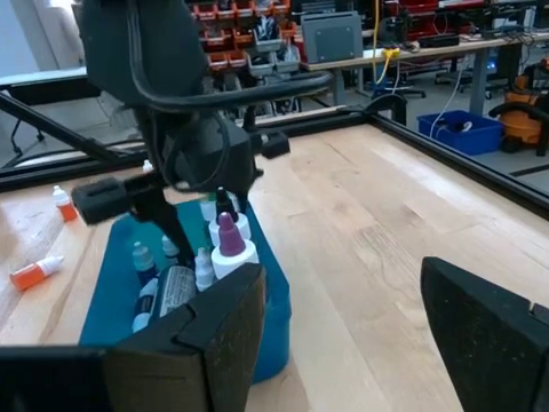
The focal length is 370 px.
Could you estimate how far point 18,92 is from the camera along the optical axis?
362.2cm

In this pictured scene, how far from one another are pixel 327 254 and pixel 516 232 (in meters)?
0.20

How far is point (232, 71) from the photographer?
2.13 meters

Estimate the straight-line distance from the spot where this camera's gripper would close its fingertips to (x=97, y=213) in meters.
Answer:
0.22

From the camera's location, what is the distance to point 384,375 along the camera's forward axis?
24.5cm

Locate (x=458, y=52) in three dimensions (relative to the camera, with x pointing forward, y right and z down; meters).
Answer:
(2.345, 1.228, -1.030)

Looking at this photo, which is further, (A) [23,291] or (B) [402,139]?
(B) [402,139]

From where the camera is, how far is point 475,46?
232.4 centimetres

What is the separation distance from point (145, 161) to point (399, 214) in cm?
45.3

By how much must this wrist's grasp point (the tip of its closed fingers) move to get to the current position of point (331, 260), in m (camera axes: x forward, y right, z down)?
(0.260, 0.036, 0.036)

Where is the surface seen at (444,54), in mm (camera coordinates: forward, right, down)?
(2316, 1118, -998)

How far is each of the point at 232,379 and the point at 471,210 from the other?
16.04 inches

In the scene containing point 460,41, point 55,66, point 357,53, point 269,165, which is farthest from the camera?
point 55,66

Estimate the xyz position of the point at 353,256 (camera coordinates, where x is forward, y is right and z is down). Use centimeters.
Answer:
(36.7, 8.1, 5.2)

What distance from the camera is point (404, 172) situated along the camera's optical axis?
1.710 feet

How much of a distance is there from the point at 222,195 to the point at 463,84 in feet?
13.25

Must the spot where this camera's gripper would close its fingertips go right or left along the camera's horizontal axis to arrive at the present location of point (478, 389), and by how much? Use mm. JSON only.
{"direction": "right", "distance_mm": 21}

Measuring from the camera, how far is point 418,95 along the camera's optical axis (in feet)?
11.51

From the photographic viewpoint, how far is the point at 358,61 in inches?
87.21

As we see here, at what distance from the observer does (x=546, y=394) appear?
54 mm

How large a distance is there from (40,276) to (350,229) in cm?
33.6

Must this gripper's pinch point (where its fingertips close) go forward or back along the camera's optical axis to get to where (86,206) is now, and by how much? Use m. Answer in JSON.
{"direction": "forward", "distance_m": 0.161}

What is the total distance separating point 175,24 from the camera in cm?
20.9

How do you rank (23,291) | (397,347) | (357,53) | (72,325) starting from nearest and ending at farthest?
(397,347)
(72,325)
(23,291)
(357,53)

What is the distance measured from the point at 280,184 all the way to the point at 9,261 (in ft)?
1.12

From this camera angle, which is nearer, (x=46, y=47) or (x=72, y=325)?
(x=72, y=325)
